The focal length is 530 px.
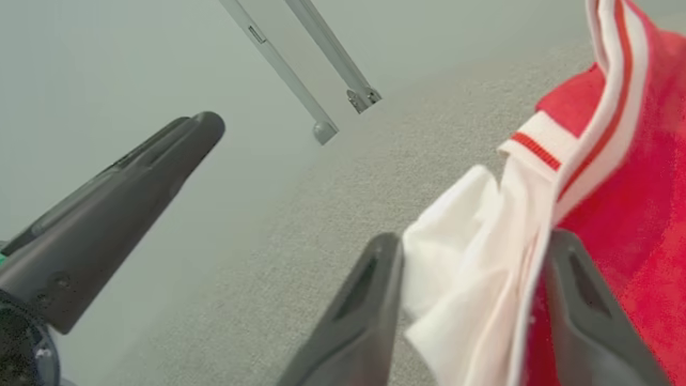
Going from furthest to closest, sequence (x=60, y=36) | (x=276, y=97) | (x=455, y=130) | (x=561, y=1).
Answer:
(x=276, y=97) > (x=60, y=36) > (x=561, y=1) > (x=455, y=130)

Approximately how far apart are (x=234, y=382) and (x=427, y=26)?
2.439 ft

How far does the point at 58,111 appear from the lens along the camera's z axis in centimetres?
85.7

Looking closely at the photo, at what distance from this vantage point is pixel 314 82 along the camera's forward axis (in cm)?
114.4

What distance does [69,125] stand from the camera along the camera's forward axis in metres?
0.863

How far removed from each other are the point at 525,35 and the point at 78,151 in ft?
2.231

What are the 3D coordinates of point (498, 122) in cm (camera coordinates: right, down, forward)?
(10.0, -4.6, 33.5)

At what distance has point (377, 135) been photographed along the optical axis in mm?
467

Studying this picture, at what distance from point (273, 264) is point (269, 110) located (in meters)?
0.734

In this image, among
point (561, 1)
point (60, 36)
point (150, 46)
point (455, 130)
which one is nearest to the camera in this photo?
point (455, 130)

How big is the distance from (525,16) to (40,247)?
2.345 ft

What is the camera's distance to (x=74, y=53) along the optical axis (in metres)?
0.872

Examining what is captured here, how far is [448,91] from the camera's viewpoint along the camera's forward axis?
17.64 inches

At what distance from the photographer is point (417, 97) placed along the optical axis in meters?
0.488

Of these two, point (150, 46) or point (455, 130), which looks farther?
point (150, 46)

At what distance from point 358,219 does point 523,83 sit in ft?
0.493

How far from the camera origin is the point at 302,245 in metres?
0.385

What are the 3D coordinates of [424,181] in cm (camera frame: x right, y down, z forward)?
(5.1, -0.7, 33.3)

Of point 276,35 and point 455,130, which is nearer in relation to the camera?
point 455,130

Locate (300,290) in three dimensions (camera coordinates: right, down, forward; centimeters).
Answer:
(-2.5, 6.0, 33.4)

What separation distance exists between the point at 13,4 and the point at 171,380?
2.230ft

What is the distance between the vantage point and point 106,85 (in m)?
0.906

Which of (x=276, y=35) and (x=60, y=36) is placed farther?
(x=276, y=35)
